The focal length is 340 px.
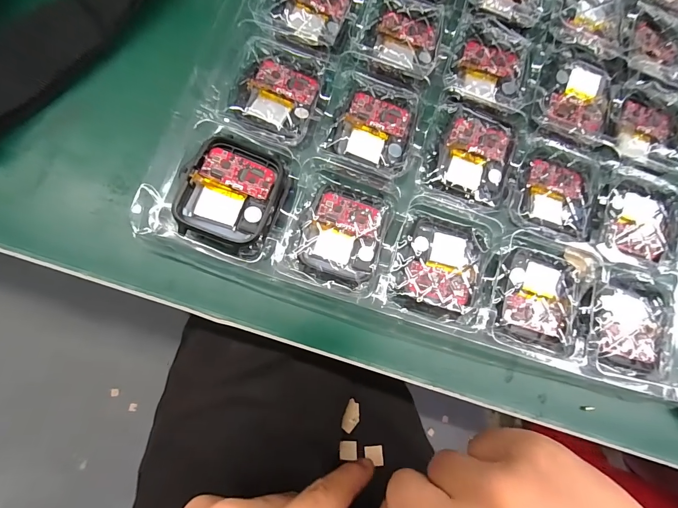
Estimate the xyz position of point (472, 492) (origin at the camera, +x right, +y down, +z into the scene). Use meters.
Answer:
(0.050, 0.090, 0.127)

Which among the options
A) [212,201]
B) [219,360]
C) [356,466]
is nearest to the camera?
[212,201]

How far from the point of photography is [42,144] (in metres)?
0.156

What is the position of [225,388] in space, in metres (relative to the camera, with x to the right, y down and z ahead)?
(-0.075, 0.090, 0.226)

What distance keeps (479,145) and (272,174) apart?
106 millimetres

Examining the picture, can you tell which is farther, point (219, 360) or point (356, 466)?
point (219, 360)

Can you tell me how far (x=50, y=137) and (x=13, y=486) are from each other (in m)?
0.903

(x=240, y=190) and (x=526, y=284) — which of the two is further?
(x=526, y=284)

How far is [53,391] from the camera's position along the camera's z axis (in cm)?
74.3

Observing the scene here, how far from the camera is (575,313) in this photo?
6.33 inches

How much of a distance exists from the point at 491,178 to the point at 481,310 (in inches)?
2.64

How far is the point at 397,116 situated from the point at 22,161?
177mm

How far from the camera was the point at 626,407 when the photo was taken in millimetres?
173

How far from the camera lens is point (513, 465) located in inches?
5.03

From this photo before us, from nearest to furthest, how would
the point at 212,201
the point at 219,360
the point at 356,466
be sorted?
the point at 212,201, the point at 356,466, the point at 219,360

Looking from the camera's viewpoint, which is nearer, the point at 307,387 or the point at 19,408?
the point at 307,387

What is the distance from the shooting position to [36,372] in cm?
74.4

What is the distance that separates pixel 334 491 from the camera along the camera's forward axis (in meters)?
0.171

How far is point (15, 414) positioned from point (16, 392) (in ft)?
0.145

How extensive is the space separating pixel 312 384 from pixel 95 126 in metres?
0.199

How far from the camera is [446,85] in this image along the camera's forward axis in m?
0.169

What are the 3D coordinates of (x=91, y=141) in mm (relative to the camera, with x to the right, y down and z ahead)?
(-118, -54, 162)

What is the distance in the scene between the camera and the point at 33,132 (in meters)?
0.156
